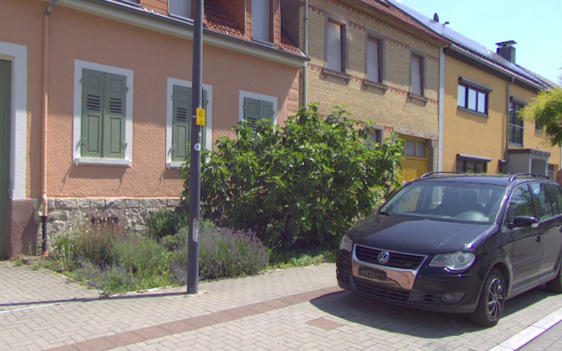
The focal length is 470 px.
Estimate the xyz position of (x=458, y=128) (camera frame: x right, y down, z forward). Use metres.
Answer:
(7.12, -1.82, 20.63)

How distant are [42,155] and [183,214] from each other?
9.34 feet

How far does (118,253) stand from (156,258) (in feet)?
1.93

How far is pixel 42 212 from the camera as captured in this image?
799 centimetres

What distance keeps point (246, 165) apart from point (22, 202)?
4.10 m

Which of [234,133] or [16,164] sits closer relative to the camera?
[16,164]

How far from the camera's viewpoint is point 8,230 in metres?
7.75

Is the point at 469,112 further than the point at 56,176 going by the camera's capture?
Yes

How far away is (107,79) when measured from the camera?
900cm

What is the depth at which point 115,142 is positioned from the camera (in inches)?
359

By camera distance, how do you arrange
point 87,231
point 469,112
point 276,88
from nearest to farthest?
1. point 87,231
2. point 276,88
3. point 469,112

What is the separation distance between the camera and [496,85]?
23387 millimetres

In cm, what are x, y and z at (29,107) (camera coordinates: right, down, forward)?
(-446, -117, 790)

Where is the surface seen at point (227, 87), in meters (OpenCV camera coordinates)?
(-1.32, -2.04, 11.35)

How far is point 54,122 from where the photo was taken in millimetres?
8231

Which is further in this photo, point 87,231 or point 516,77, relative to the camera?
point 516,77

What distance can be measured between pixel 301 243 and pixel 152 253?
11.2 ft

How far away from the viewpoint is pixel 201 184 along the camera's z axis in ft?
29.6

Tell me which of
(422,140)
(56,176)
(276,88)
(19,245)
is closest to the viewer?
(19,245)

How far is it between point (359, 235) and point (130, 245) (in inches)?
132

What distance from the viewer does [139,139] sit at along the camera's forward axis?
9.59 m

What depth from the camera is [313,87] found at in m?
13.8

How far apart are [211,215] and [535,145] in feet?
73.9
